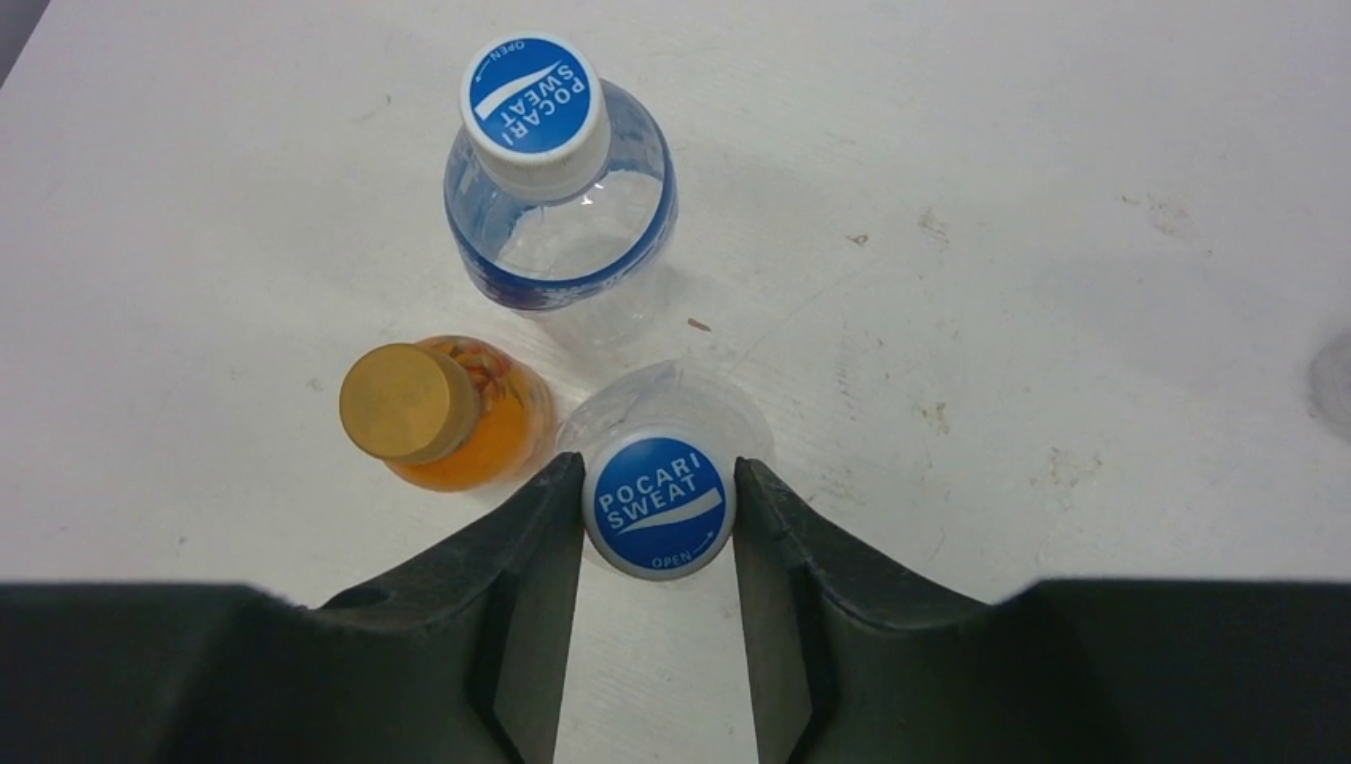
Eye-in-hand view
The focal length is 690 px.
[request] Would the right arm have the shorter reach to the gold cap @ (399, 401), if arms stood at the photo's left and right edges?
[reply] No
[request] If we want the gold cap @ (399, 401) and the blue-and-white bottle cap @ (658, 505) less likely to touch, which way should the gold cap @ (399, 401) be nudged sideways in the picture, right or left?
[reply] Left
